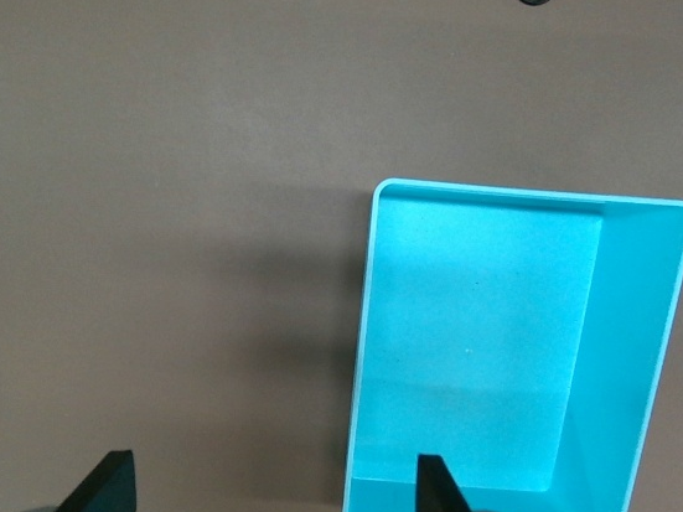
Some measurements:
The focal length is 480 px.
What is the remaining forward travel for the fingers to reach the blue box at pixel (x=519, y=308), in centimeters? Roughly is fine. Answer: about 31 centimeters
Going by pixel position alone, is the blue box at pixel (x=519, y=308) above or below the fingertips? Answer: above
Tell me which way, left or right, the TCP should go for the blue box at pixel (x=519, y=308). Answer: right
